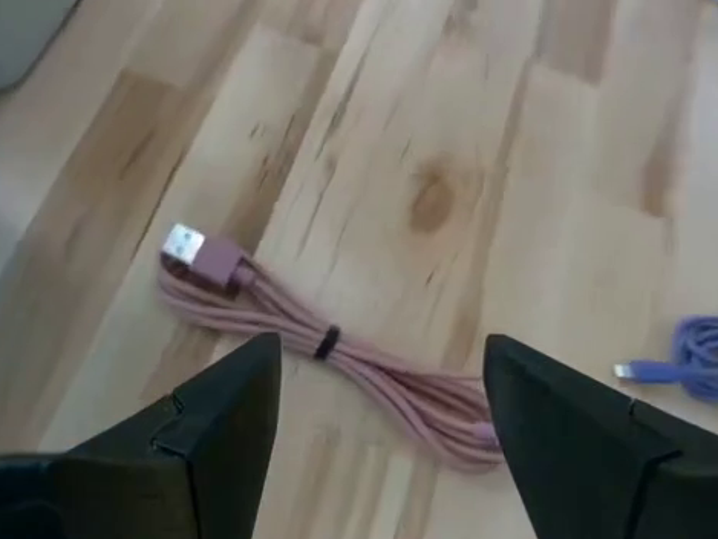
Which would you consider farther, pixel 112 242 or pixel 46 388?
pixel 112 242

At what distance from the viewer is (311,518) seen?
18.7 cm

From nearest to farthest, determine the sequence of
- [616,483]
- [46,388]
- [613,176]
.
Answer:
1. [616,483]
2. [46,388]
3. [613,176]

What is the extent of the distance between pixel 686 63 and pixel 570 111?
0.091 metres

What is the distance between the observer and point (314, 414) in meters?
0.198

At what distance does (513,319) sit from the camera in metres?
0.228

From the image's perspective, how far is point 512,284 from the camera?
23.3 cm

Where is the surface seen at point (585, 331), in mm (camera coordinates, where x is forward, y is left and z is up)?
(233, -105, -29)

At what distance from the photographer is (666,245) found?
25.7 cm

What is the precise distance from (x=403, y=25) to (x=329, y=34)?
41mm

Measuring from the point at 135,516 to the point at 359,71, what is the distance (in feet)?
0.797

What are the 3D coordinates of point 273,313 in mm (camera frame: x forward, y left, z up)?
(200, 35, -18)

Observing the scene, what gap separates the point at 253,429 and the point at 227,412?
16 mm

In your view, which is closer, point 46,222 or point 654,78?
point 46,222

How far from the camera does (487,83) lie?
26.6 cm

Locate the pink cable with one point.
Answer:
(348, 356)

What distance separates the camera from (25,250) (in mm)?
195

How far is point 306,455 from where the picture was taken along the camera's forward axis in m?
0.193
